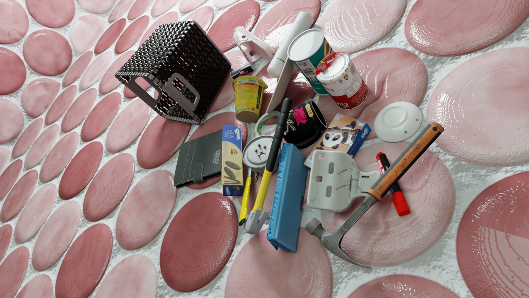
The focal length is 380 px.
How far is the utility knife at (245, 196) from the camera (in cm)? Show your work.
Edge pixels: (250, 168), (241, 225)
Physical size across the line of sight ≈ 14.5 cm
Apparent size = √((250 - 241)² + (225 - 168)²) = 58 px
Distance from the camera = focal length × physical size / apparent size = 380 × 14.5 / 58 = 95.0 cm
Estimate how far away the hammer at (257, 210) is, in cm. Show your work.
Edge pixels: (292, 102), (252, 234)
Physical size across the line of sight ≈ 31.6 cm
Apparent size = √((292 - 252)² + (234 - 102)²) = 138 px
Distance from the camera = focal length × physical size / apparent size = 380 × 31.6 / 138 = 87.0 cm
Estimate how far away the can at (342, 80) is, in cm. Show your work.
Edge pixels: (326, 55), (357, 107)
Physical size across the line of sight ≈ 14.2 cm
Apparent size = √((357 - 326)² + (107 - 55)²) = 61 px
Distance from the camera = focal length × physical size / apparent size = 380 × 14.2 / 61 = 88.5 cm
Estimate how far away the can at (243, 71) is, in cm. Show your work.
Edge pixels: (231, 76), (254, 64)
Physical size across the line of sight ≈ 8.5 cm
Apparent size = √((254 - 231)² + (76 - 64)²) = 26 px
Distance from the camera = focal length × physical size / apparent size = 380 × 8.5 / 26 = 124.2 cm
